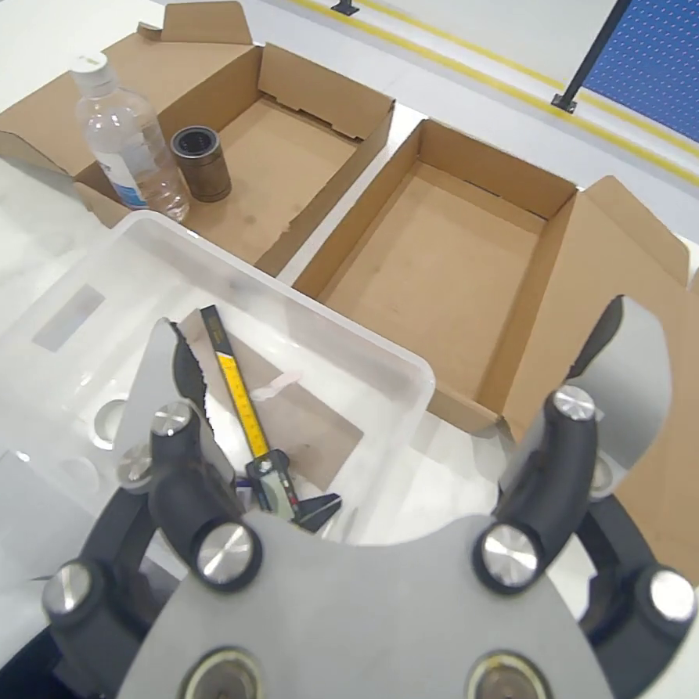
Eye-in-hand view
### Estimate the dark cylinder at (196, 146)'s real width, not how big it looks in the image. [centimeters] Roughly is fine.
About 5 centimeters across.

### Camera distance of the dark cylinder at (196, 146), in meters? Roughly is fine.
About 0.42 meters from the camera.

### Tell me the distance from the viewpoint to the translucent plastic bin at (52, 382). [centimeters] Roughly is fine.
I'd estimate 31 centimeters.

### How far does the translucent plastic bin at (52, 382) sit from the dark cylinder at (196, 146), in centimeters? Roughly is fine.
28 centimeters

